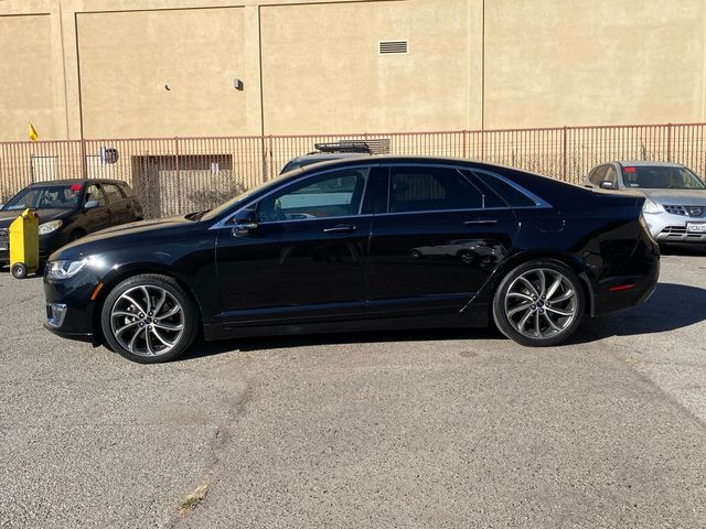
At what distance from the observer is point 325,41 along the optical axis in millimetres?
21859

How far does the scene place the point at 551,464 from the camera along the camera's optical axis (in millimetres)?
3508

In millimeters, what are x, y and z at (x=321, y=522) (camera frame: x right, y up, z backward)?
(-140, -1151, -3012)

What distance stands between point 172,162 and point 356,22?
7407 millimetres

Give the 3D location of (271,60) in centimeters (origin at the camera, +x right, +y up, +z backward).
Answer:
(-265, 669, -2212)

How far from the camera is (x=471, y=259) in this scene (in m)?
5.39

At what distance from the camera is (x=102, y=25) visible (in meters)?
22.5

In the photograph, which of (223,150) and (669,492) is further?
(223,150)

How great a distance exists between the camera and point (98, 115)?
22.8 m

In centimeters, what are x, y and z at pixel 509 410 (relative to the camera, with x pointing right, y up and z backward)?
(97, -91, -422)

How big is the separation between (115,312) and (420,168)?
269 cm

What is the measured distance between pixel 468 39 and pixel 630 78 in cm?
523

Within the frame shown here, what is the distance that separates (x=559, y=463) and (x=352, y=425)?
3.93ft

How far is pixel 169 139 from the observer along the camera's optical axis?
2103 centimetres

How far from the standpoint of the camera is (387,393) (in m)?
4.55

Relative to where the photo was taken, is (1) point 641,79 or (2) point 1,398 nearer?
(2) point 1,398

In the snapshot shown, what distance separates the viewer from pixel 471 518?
119 inches

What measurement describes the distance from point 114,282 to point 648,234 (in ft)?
14.5

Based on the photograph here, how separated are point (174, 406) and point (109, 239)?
5.36 feet

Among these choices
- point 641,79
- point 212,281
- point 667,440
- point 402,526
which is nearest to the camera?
point 402,526

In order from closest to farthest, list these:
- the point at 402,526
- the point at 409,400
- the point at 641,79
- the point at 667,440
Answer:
1. the point at 402,526
2. the point at 667,440
3. the point at 409,400
4. the point at 641,79

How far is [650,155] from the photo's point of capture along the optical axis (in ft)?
65.7

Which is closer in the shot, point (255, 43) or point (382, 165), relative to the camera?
point (382, 165)
